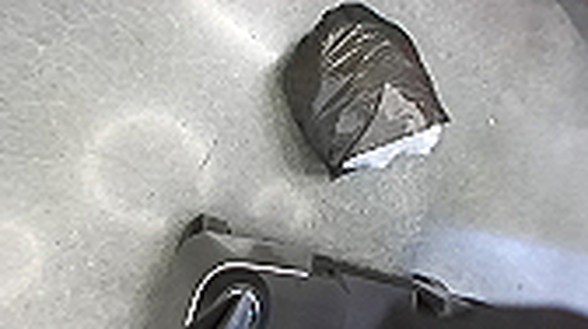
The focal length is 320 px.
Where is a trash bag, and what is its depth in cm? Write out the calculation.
Location: (362, 92)
Opposite edges: (298, 122), (417, 62)
Span in pixels = √((417 - 298)² + (122 - 62)²) = 133 px
Actual span ≈ 26.4 cm
Distance = focal length × actual span / span in pixels = 320 × 26.4 / 133 = 63.5 cm
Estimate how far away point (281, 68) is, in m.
0.751
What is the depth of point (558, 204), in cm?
122.7
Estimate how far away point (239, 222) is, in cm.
70.7
